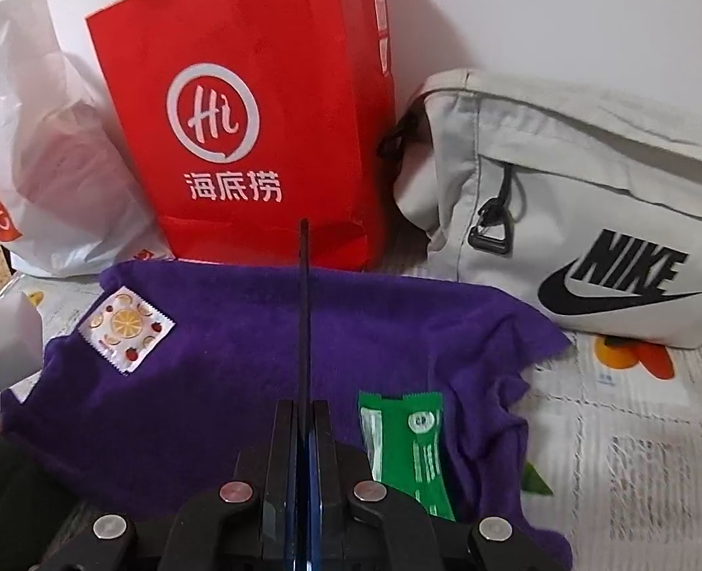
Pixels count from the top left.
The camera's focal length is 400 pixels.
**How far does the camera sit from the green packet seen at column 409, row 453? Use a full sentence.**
The camera sees the green packet seen at column 409, row 453 at a depth of 8.5 in.

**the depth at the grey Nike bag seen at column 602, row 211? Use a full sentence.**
The scene depth at the grey Nike bag seen at column 602, row 211 is 9.2 in.

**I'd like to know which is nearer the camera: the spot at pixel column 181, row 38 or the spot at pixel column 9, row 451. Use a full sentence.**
Between the spot at pixel column 181, row 38 and the spot at pixel column 9, row 451, the one that comes first in depth is the spot at pixel column 9, row 451.

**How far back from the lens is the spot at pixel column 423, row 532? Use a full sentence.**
Along the camera's viewing axis, the spot at pixel column 423, row 532 is 2.5 in out.

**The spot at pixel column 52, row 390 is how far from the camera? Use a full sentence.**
Seen from the camera, the spot at pixel column 52, row 390 lies at a depth of 9.5 in.

